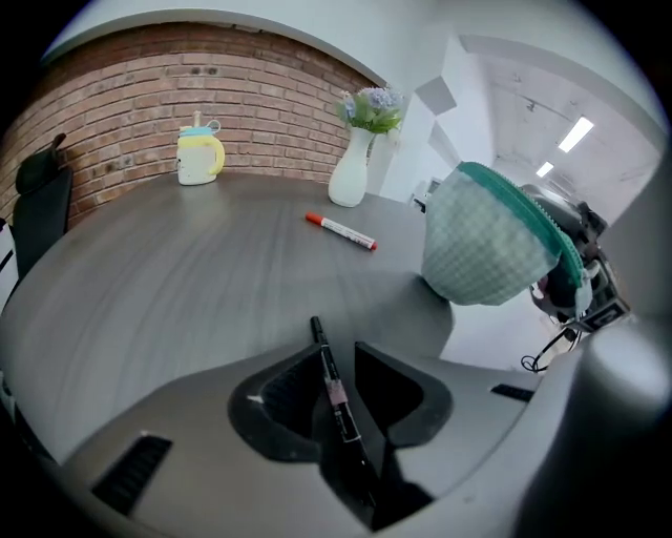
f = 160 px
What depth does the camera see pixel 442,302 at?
Roughly 20.4 cm

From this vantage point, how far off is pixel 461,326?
Roughly 17.4 cm

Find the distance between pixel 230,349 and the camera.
Roughly 9.9 cm

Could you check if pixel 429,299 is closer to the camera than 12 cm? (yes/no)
No

